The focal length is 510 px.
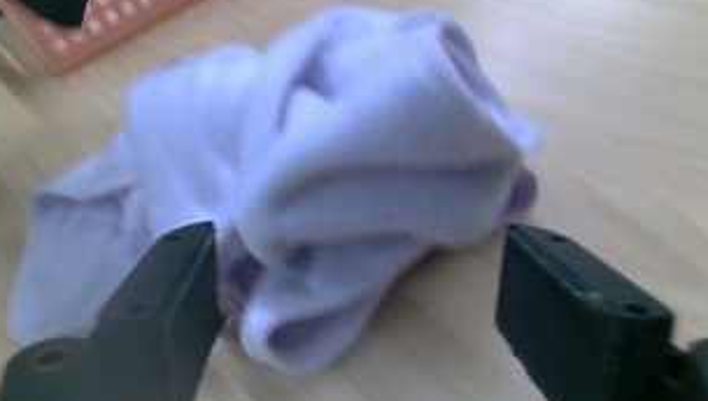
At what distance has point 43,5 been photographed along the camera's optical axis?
168mm

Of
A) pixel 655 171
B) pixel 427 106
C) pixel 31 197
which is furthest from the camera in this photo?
pixel 31 197

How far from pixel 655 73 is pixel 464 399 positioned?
198mm

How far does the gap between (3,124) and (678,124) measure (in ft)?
1.373

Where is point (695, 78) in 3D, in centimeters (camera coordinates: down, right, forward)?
(-5.9, 16.4, 26.0)

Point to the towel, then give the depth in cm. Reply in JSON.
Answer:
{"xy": [310, 166], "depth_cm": 16.2}

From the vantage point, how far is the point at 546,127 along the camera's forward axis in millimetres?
255

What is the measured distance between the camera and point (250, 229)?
16.8 cm

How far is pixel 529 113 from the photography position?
0.865ft

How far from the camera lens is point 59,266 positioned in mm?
243

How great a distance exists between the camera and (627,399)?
0.071 metres

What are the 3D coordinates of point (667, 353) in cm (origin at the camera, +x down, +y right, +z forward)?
(2.0, 4.2, 7.0)

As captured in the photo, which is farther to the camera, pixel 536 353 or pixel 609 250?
pixel 609 250

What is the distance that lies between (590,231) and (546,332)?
14.0 centimetres

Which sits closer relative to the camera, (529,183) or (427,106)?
(427,106)

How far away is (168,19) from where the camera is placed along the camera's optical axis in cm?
41.6

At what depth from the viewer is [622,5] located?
0.312 metres

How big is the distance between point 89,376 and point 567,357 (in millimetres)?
69
